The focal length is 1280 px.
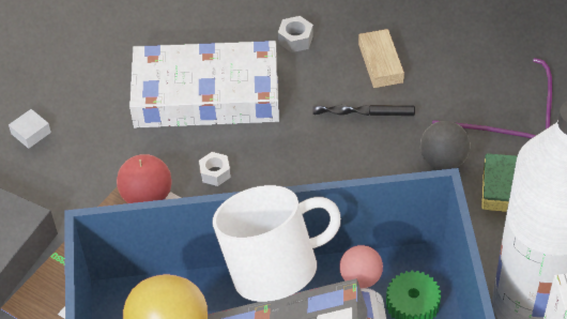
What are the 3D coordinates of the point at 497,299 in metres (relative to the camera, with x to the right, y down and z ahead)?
(0.222, 0.145, 1.312)

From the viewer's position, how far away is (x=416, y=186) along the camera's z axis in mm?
1307

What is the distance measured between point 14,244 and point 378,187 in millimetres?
387

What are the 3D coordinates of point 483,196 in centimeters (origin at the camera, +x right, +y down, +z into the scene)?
(22.2, 4.1, 141.3)

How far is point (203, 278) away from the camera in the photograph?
1.370 metres

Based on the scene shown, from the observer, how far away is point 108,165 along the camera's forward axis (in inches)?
58.11

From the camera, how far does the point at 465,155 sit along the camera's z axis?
142.7 cm

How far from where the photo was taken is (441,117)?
1.505 meters

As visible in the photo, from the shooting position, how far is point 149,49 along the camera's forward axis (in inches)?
60.39

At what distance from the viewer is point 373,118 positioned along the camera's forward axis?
150.7 centimetres

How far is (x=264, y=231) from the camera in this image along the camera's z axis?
131.0cm

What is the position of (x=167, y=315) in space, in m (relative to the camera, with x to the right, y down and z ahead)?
(-0.106, 0.143, 1.178)

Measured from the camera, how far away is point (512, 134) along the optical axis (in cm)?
148.1

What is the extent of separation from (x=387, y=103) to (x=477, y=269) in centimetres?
34.7
